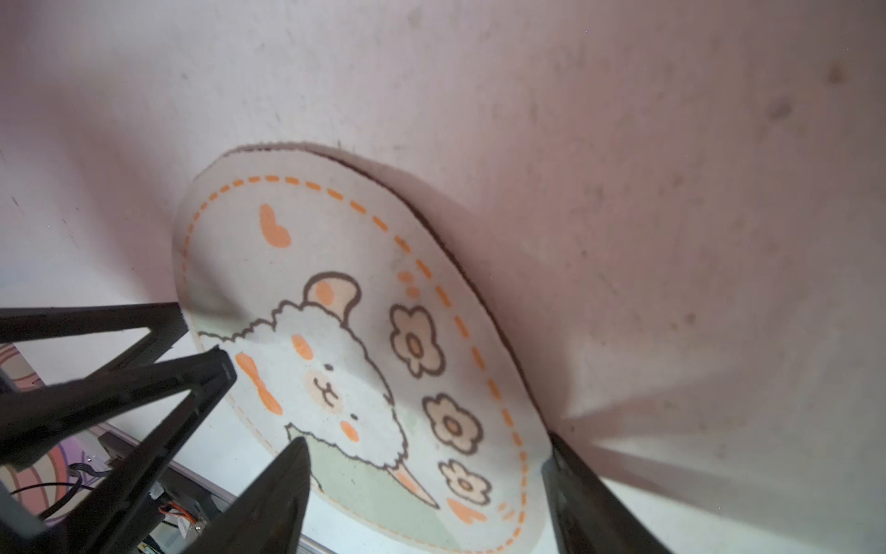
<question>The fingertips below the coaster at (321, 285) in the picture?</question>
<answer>Yes.</answer>
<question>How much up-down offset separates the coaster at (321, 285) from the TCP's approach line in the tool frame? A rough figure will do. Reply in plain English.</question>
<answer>Move 38 mm up.</answer>
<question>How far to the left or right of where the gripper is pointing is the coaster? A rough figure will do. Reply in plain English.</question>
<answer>My estimate is 39 mm to the left.</answer>
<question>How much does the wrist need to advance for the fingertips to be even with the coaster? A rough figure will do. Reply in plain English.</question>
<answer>31 mm ahead.</answer>
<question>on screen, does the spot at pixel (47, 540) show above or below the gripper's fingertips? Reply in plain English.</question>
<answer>The spot at pixel (47, 540) appears below the gripper's fingertips in the 2D image.</answer>
